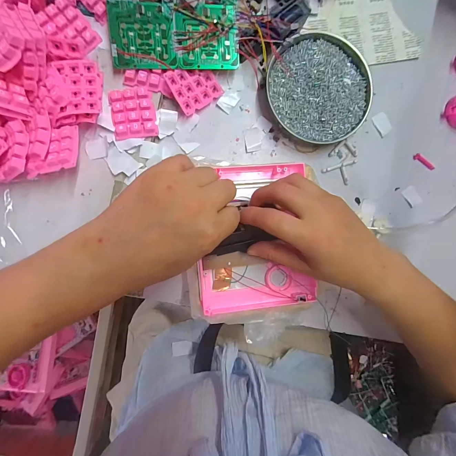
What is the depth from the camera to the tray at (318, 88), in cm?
33.2
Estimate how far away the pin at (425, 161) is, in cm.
35.9
